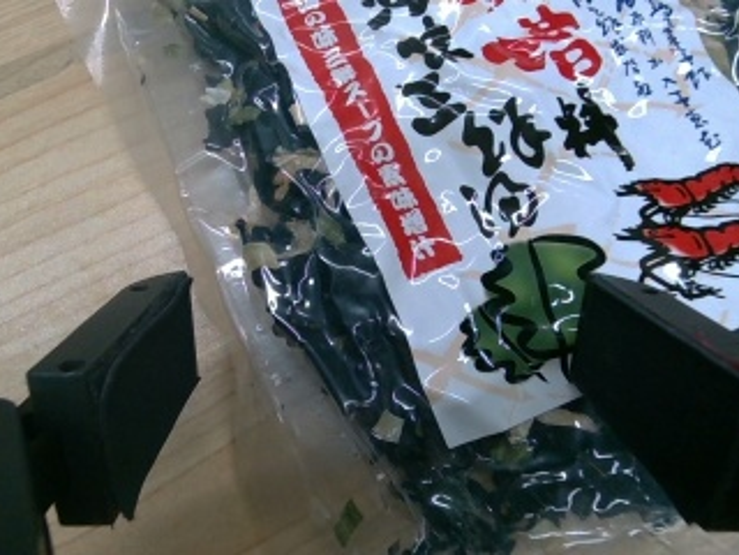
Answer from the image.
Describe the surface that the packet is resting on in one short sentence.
It is resting on a light-coloured surface with a wood grain.

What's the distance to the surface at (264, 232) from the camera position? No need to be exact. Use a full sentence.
The surface at (264, 232) is at a depth of 11 centimetres.

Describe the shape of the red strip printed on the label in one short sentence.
The red strip is a long, narrow rectangle.

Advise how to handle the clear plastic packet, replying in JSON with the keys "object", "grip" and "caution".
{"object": "clear plastic packet", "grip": "close the jaws gently around the filled part", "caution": "avoid crushing the dried contents or tearing the thin film"}

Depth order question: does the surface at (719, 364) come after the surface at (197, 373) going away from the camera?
No.

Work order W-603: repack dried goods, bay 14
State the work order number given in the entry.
Work order W-603

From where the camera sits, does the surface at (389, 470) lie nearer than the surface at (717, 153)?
Yes.

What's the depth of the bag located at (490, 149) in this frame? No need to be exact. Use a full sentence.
The camera sees the bag located at (490, 149) at a depth of 11 centimetres.

